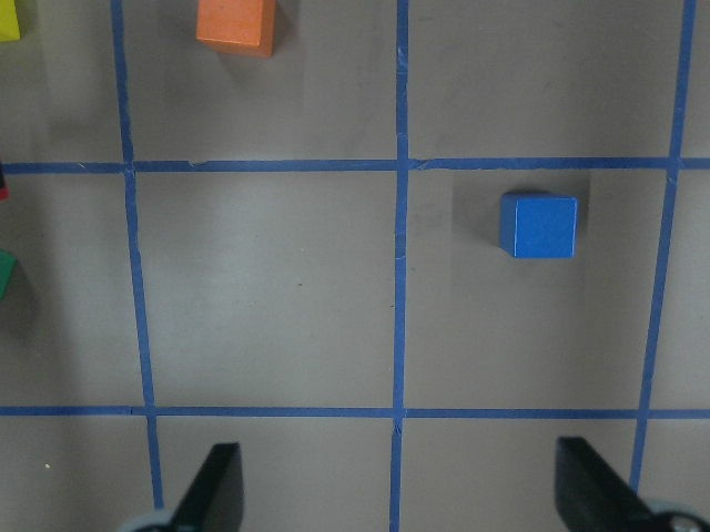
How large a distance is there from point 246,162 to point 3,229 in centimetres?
23.8

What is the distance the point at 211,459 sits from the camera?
0.443 feet

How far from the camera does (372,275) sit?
1.565ft

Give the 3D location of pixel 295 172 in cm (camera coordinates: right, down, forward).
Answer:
(-5.4, -8.5, 45.9)

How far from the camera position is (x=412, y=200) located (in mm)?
461

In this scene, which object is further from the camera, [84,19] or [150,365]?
[150,365]

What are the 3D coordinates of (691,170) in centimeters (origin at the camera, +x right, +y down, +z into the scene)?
(29.4, -8.6, 45.0)

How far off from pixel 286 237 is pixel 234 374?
145 mm

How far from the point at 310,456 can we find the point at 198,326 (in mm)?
172

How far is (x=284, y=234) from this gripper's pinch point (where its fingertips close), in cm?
33.2

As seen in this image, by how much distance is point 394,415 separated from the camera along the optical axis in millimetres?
506

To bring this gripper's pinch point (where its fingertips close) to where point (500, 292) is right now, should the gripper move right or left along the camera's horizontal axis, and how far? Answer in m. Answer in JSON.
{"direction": "right", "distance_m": 0.122}

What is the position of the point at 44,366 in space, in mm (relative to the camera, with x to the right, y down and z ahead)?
(-305, 97, 502)

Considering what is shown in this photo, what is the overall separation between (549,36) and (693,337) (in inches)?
12.08

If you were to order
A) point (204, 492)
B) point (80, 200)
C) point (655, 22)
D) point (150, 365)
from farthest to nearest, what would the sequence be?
point (150, 365)
point (80, 200)
point (655, 22)
point (204, 492)

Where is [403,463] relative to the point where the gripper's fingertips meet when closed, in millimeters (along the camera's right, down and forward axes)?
(35, 139, 356)

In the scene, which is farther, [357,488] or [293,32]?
[357,488]

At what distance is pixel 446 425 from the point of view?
1.663 feet

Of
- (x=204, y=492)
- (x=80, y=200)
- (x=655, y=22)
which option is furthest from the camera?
(x=80, y=200)

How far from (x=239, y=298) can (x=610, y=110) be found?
14.58 inches

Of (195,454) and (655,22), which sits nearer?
(655,22)

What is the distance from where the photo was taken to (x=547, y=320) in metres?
0.482

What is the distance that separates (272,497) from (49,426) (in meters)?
0.235

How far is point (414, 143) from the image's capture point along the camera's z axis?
45.1 centimetres

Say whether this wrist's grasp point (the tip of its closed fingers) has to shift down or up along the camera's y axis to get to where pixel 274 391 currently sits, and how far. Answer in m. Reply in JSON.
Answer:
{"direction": "down", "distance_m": 0.064}

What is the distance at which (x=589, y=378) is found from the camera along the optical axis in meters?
0.493

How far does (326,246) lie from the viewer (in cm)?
47.2
